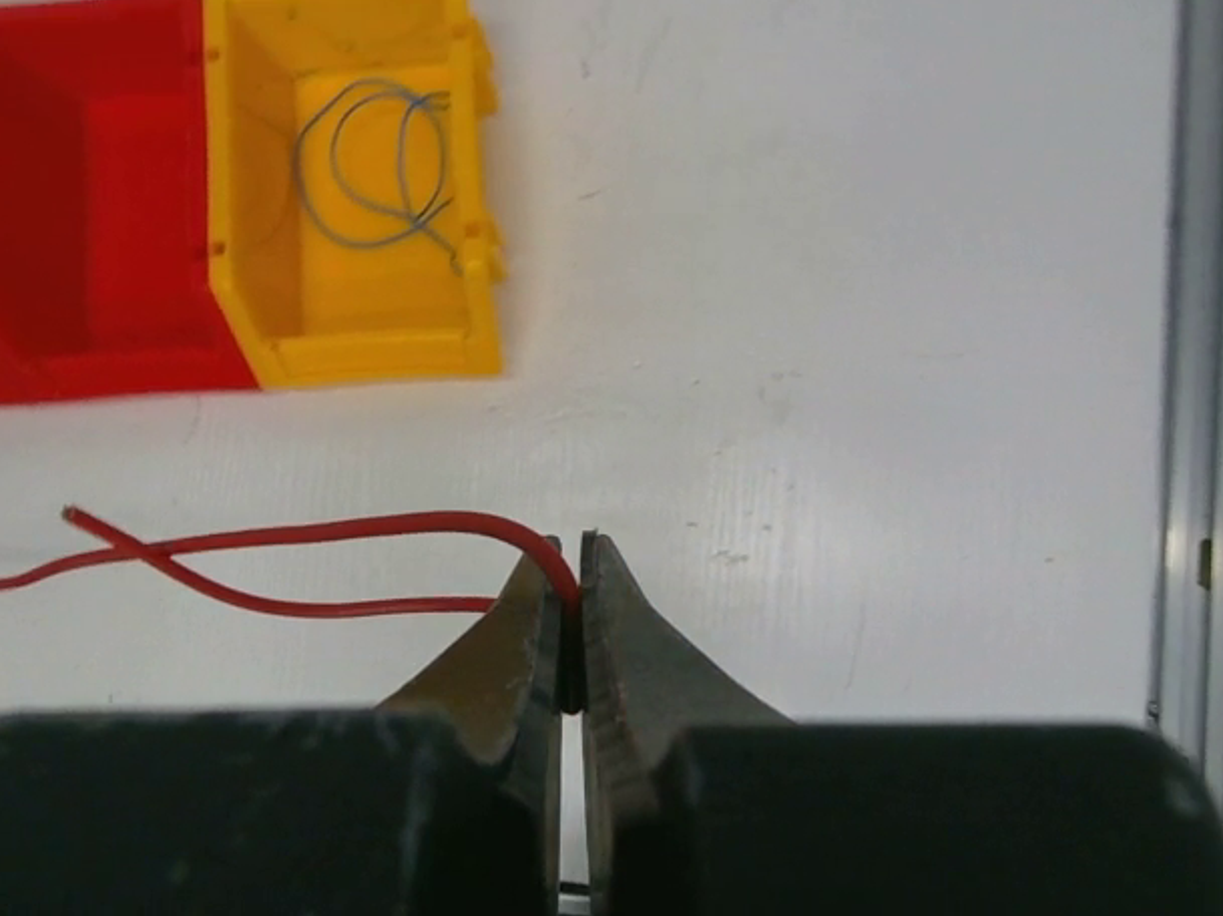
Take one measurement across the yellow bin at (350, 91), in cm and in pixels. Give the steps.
Physical size ≈ 12.1 cm
Edges: (209, 180), (480, 168)
Apparent size = √((480 − 209)² + (180 − 168)²) = 271 px
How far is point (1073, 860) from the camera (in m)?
0.030
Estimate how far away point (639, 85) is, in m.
0.446
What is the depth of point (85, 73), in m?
0.440
